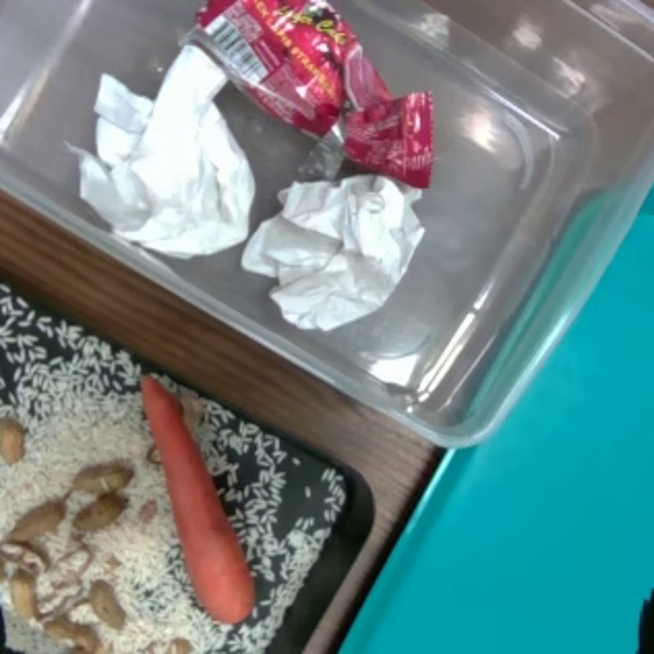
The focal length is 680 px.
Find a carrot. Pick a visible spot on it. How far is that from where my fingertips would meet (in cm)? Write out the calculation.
Where the fingertips would meet: at (317, 612), depth ~ 9.5 cm
Carrot: at (218, 561), depth ~ 32.8 cm
Forward = object depth - fingertip depth = 32.8 - 9.5 = 23.3 cm
Right of the fingertips ~ -5.1 cm
Down from the fingertips ~ 5.8 cm
Straight-line distance = sqrt(forward**2 + right**2 + down**2) = sqrt(23.3**2 + (-5.1)**2 + 5.8**2) = 24.5 cm
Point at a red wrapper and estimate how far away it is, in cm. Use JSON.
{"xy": [282, 42], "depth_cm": 31.7}
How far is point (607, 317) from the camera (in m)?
0.36
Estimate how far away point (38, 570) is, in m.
0.35
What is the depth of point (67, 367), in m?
0.35
